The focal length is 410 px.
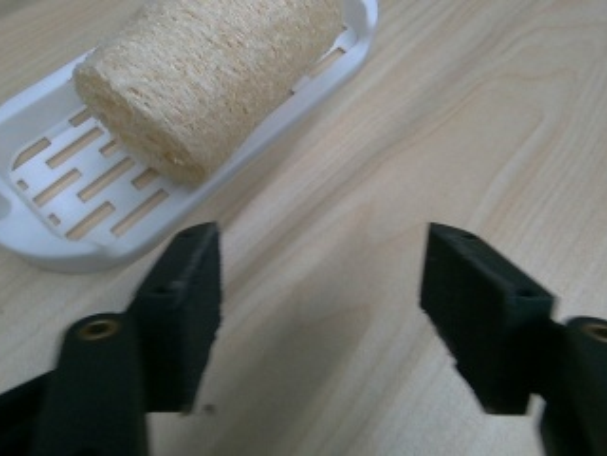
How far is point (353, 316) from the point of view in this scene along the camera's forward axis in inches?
5.20

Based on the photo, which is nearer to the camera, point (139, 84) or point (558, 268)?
point (139, 84)

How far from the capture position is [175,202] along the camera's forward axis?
5.37 inches

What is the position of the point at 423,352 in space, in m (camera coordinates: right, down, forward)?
(0.038, 0.039, 0.130)

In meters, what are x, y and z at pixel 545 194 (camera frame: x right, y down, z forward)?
(0.091, -0.013, 0.159)

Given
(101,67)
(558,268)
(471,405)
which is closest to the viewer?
(101,67)

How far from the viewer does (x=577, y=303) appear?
0.142 meters

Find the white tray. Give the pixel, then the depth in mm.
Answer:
(27,215), 117 mm

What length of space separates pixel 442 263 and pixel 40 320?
0.379 feet

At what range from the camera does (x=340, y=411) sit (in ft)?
0.395

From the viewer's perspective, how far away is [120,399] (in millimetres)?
51

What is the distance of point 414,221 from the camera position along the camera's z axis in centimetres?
14.7

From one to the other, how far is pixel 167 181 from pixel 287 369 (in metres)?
0.074

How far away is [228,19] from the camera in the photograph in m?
0.116

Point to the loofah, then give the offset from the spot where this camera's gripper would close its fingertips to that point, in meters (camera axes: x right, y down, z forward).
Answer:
(207, 80), offset (-0.032, -0.048, -0.001)

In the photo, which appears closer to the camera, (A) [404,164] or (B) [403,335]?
(B) [403,335]

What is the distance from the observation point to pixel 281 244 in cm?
13.9

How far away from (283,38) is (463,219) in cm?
8.7

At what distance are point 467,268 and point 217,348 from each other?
77 mm
